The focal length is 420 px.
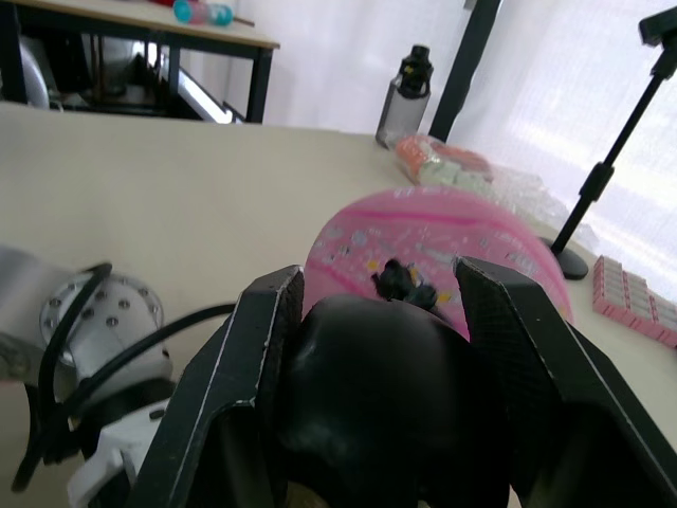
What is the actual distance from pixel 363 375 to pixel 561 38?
95.1 cm

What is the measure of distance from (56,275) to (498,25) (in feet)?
3.23

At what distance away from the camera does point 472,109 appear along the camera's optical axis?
0.97 metres

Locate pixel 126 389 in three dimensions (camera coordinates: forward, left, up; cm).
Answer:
(19.0, 10.0, -6.5)

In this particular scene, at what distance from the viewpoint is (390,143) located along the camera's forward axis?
83.8cm

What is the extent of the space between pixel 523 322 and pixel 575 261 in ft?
1.99

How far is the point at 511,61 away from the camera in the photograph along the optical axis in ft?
2.89

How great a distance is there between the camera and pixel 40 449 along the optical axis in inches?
6.87

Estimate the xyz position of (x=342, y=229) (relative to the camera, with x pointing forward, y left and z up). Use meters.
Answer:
(0.254, -0.001, 0.013)

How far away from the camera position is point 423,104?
80.6cm

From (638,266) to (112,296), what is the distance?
0.81 meters

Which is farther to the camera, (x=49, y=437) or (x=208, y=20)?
(x=208, y=20)

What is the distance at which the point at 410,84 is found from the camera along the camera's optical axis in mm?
793

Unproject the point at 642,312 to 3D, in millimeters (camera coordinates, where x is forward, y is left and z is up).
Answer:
(498, -369, -76)

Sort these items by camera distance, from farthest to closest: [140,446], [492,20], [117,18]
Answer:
[117,18]
[492,20]
[140,446]

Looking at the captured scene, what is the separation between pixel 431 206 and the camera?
23.6cm

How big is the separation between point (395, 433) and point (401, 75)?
2.723ft

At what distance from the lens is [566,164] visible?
80.5 centimetres

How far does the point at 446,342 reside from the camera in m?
0.08

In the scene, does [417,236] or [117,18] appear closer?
[417,236]

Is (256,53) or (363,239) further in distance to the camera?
(256,53)

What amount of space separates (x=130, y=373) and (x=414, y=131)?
752 mm

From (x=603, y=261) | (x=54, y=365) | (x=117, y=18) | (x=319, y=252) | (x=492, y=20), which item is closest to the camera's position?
(x=54, y=365)
